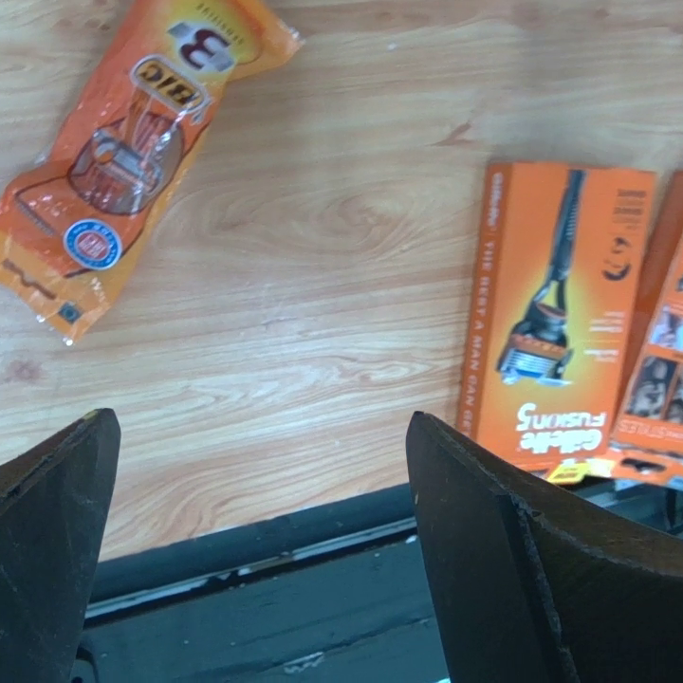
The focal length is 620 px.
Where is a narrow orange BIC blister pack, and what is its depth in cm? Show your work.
Pixel: (56, 240)
Opposite edges: (76, 106), (179, 182)
Span in pixels = √((179 − 76)² + (182 − 106)²) = 128 px
Physical span ≈ 5.5 cm
Distance from the camera = focal length × physical span ÷ span in pixels = 620 × 5.5 ÷ 128 = 26.6 cm
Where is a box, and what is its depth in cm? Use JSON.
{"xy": [566, 212], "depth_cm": 34.4}
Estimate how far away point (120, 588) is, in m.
0.355
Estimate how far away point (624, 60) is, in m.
0.357
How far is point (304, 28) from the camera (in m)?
0.304
